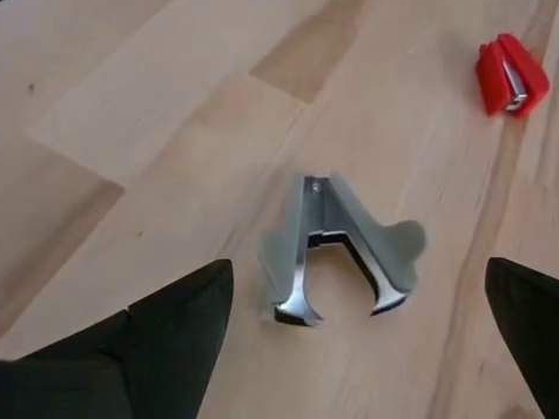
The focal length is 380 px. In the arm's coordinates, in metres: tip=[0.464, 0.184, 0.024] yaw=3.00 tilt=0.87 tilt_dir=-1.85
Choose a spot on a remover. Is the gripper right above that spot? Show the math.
Remover: pixel (322, 214)
Where the gripper would land: (347, 297)
Error right in the image ≈ -0.011 m
Error up in the image ≈ 0.026 m
Image right, in the arm's axes = (cos(yaw), sin(yaw)) = (cos(3.00), sin(3.00)) = (-0.990, 0.141)
Image up, in the arm's axes = (-sin(yaw), cos(yaw)) = (-0.141, -0.990)
Move = error right × image right + error up × image up = -0.011 × (-0.990, 0.141) + 0.026 × (-0.141, -0.990) = (0.007, -0.027) m
Target = tip + move = (0.464, 0.184) + (0.007, -0.027) = (0.471, 0.157) m
Distance to move = √(0.007² + (-0.027)²) = 0.028 m
Lined up (within 0.02 m)? 0.028 ≥ 0.02, so no
